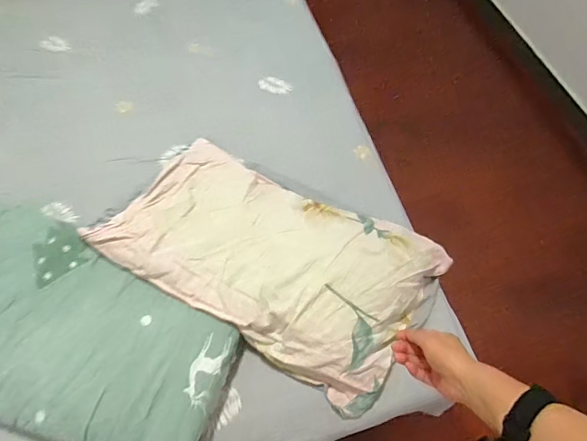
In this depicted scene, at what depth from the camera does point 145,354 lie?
0.704m

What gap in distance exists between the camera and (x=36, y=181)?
1.086 m

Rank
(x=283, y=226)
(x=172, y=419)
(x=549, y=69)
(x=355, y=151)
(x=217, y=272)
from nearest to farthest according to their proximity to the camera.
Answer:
(x=172, y=419) → (x=217, y=272) → (x=283, y=226) → (x=355, y=151) → (x=549, y=69)

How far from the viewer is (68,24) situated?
123.7cm

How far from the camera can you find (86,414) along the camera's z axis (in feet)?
2.164

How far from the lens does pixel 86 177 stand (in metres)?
1.115

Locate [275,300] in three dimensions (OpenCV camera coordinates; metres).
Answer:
(-0.032, 0.140, 0.737)

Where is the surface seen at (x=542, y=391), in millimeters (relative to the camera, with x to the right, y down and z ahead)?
(249, 172, 421)

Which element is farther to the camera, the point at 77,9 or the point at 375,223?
the point at 77,9

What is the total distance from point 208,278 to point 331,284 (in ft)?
0.715

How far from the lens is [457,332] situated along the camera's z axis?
82.0 cm

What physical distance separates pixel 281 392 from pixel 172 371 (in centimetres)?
30.1

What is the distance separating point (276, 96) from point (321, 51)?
7.35 inches

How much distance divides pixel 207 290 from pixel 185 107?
2.149 ft

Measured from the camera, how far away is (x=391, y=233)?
836mm

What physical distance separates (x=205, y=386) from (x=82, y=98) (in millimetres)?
906

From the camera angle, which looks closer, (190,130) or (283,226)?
(283,226)

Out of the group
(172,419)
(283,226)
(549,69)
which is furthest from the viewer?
(549,69)

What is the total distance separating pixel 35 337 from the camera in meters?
0.723

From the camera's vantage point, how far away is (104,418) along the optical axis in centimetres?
65.5

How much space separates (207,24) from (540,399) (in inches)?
49.78

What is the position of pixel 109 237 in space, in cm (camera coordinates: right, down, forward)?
(-35.0, 3.2, 80.2)

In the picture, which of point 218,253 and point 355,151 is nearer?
point 218,253
